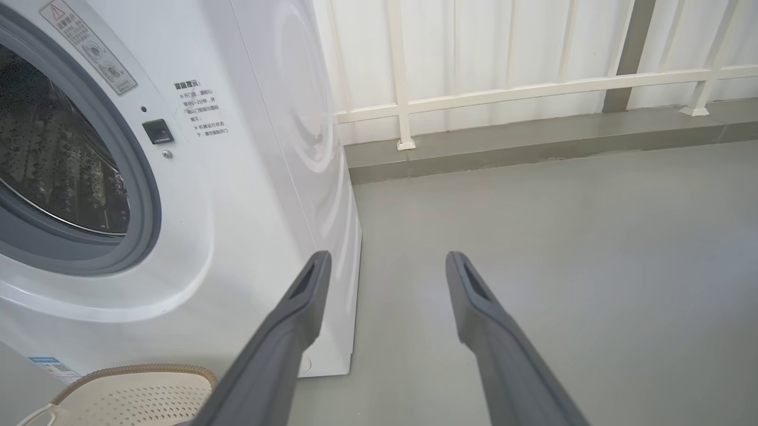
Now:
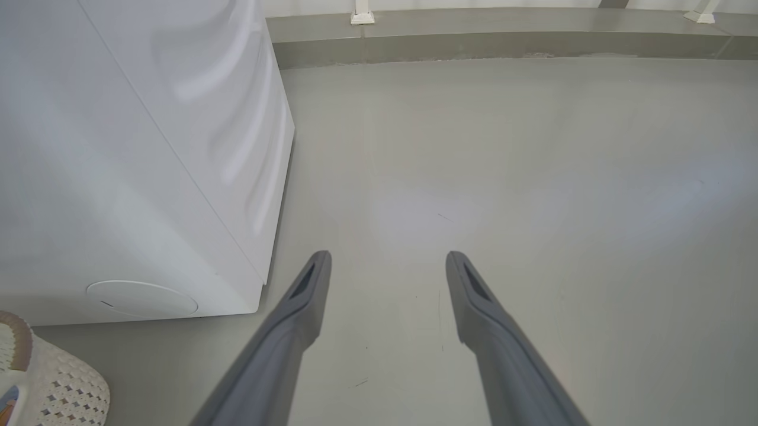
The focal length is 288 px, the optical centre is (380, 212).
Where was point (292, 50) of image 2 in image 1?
[355, 172]
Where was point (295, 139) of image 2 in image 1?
[362, 241]
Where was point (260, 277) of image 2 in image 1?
[348, 347]
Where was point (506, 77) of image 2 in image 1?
[526, 180]
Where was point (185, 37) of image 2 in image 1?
[322, 200]
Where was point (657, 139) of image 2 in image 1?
[664, 225]
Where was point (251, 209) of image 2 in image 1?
[345, 297]
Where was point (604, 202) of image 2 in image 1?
[617, 283]
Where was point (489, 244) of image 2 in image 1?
[522, 321]
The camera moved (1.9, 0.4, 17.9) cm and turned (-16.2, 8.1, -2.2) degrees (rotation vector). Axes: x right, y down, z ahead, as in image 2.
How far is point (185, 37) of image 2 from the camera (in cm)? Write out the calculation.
Same point in image 1: (322, 200)
Lens distortion: too large to triangulate
Estimated depth ≈ 24.3 cm
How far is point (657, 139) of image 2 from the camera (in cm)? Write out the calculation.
Same point in image 1: (664, 225)
Lens distortion: too large to triangulate
Estimated depth ≈ 57.0 cm
